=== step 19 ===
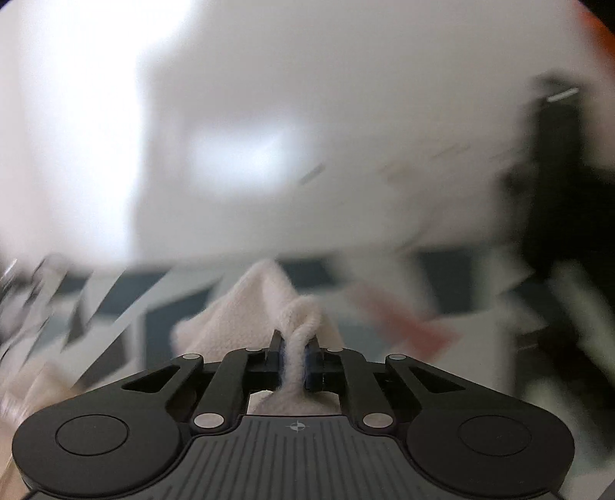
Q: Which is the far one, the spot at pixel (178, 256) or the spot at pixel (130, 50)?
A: the spot at pixel (178, 256)
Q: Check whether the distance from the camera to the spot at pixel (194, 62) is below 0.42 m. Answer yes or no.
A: yes
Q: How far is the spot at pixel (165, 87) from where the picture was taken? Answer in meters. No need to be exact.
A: 0.28 m
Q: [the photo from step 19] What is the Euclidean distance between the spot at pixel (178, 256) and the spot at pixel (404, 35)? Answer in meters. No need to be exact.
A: 0.44 m
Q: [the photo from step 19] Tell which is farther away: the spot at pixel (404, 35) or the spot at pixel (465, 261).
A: the spot at pixel (465, 261)
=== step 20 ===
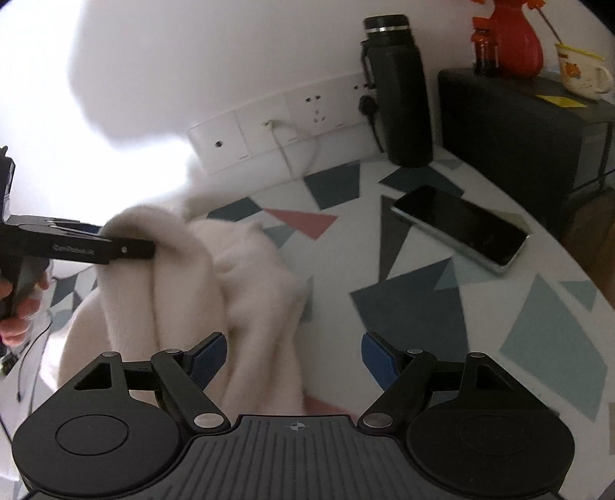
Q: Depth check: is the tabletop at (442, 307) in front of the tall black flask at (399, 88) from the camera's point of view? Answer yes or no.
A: yes
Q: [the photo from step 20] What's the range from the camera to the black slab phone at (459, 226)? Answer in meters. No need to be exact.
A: 0.30 m
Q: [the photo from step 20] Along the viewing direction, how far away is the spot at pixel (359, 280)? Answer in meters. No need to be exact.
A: 0.30 m
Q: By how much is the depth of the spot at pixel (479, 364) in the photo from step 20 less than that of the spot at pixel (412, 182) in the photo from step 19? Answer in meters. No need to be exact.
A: 0.26 m
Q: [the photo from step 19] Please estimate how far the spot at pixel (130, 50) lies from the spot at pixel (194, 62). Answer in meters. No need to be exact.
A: 0.10 m
